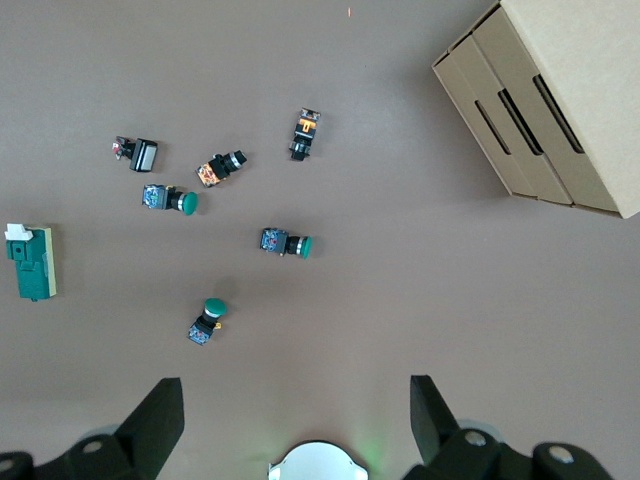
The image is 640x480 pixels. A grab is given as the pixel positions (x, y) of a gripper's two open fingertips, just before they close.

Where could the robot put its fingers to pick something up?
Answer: [[214, 151], [234, 180]]

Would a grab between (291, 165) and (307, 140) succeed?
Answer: No

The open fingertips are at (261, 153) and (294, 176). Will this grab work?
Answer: No

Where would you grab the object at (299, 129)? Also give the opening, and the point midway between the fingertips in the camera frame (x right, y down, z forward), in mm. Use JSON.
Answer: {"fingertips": [[289, 132], [320, 140]], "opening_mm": 49, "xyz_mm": [-27, -164, 605]}

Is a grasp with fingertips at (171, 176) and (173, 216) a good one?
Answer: Yes

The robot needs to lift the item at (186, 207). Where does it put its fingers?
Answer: [[172, 214], [175, 180]]

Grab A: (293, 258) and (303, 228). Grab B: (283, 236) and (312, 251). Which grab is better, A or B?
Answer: A

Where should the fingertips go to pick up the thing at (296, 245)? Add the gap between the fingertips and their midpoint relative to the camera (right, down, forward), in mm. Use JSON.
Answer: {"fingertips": [[283, 257], [290, 225]], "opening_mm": 55, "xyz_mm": [-59, 0, 643]}

